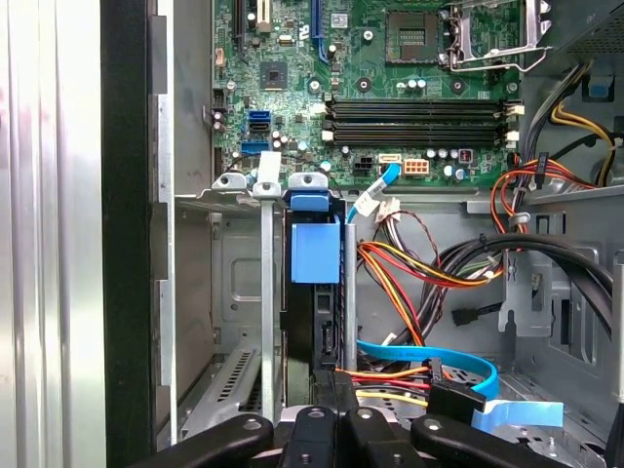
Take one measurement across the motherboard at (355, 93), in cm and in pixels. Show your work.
Real size ≈ 24.2 cm
Opposite edges: (213, 93), (518, 93)
Size in the image = 518 - 213 = 305 px
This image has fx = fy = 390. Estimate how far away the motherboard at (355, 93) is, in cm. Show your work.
Depth = focal length · real size / size in the image = 390 · 24.2 / 305 = 30.9 cm
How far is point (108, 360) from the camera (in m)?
0.153
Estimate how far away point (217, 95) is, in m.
0.300
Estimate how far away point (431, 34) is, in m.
0.303
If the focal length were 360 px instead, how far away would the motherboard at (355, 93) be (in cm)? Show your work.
Depth = focal length · real size / size in the image = 360 · 24.2 / 305 = 28.6 cm
